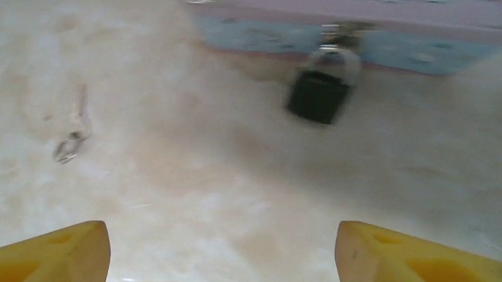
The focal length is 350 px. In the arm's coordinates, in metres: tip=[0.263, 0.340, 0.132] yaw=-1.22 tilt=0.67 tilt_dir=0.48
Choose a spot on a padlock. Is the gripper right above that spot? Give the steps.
Padlock: at (319, 93)
Where the gripper would land: (242, 207)
Gap right in the picture ≈ 0.046 m
Gap up in the picture ≈ 0.065 m
Picture right, in the arm's axes = (cos(yaw), sin(yaw)) = (cos(-1.22), sin(-1.22)) = (0.344, -0.939)
Picture up, in the arm's axes = (-sin(yaw), cos(yaw)) = (0.939, 0.344)
Move = gap right * picture right + gap up * picture up = 0.046 * (0.344, -0.939) + 0.065 * (0.939, 0.344) = (0.077, -0.021) m
Target = tip + move = (0.263, 0.340) + (0.077, -0.021) = (0.340, 0.319) m
Length of the move = sqrt(0.077^2 + (-0.021)^2) = 0.080 m
Lined up (within 0.02 m)? 0.080 >= 0.02, so no
